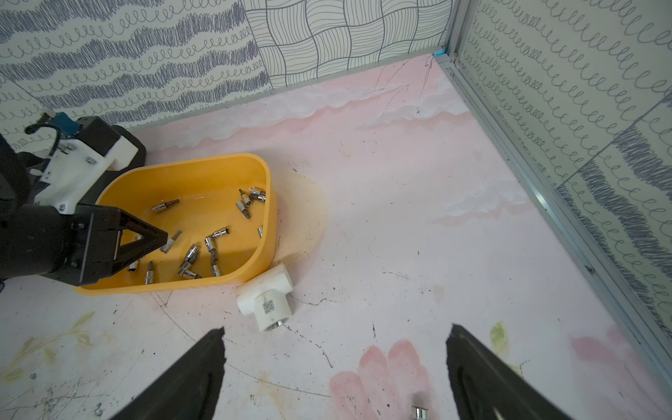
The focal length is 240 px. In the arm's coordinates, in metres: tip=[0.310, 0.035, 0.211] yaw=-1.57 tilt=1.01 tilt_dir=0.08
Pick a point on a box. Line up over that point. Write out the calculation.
Box: at (219, 161)
Spot straight below the gripper: (354, 351)
Offset right in the image ≈ -0.179 m
Offset up in the image ≈ 0.213 m
Image right, in the arm's axes = (cos(yaw), sin(yaw)) = (cos(-1.57), sin(-1.57)) = (0.001, -1.000)
Image up, in the arm's axes = (-sin(yaw), cos(yaw)) = (1.000, 0.001)
Move = offset right * image right + offset up * image up = -0.179 * (0.001, -1.000) + 0.213 * (1.000, 0.001) = (0.213, 0.179) m
Target = tip + move = (0.310, 0.035) + (0.213, 0.179) = (0.523, 0.214) m
Distance to move = sqrt(0.213^2 + 0.179^2) = 0.278 m
Already lined up (within 0.02 m)? 0.278 >= 0.02, so no
